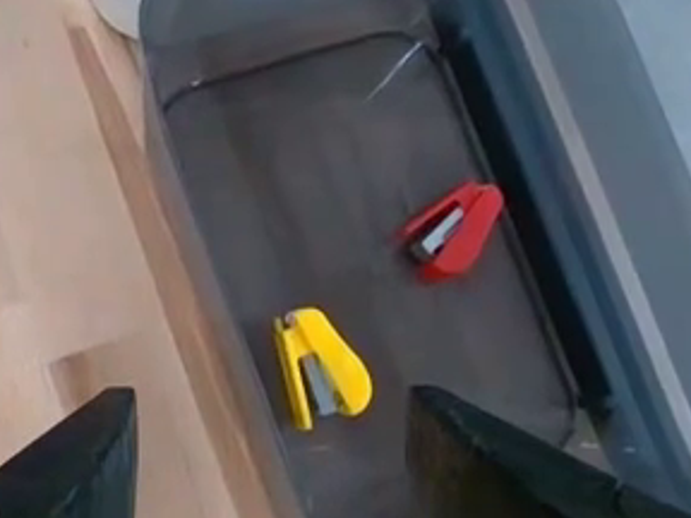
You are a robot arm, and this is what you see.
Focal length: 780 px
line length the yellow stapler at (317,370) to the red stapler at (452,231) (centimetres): 7.0
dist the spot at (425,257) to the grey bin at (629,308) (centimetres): 7.3
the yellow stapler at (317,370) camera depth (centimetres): 25.9
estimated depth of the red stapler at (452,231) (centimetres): 28.5
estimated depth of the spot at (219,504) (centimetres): 26.0
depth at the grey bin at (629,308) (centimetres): 29.2
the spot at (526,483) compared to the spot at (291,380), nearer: spot at (526,483)
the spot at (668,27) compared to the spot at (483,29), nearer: spot at (483,29)
